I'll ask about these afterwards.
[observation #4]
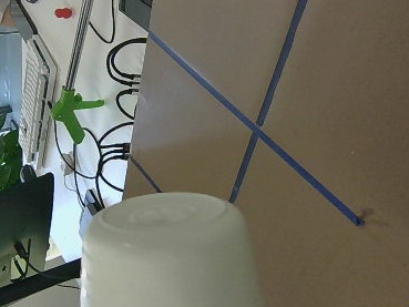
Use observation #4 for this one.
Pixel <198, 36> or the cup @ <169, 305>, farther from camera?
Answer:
pixel <198, 36>
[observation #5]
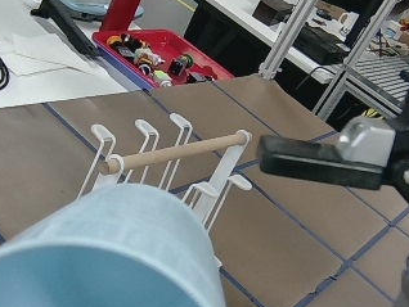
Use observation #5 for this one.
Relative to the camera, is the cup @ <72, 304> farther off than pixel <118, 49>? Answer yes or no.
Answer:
No
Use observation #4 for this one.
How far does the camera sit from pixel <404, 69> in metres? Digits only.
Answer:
0.445
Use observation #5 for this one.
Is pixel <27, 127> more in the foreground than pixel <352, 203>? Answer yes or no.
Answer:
Yes
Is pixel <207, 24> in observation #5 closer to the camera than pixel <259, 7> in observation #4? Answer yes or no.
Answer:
No
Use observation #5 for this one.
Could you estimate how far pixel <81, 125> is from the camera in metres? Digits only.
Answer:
0.910
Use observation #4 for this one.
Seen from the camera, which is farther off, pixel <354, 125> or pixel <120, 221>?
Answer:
pixel <354, 125>
